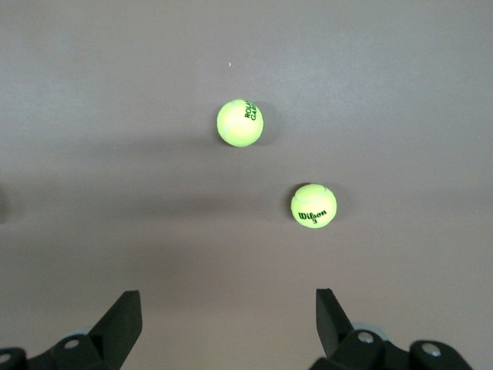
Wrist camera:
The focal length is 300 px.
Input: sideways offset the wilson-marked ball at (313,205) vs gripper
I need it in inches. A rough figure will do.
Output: right by 4 inches
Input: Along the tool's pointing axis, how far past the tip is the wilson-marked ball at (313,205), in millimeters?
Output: about 269 millimeters
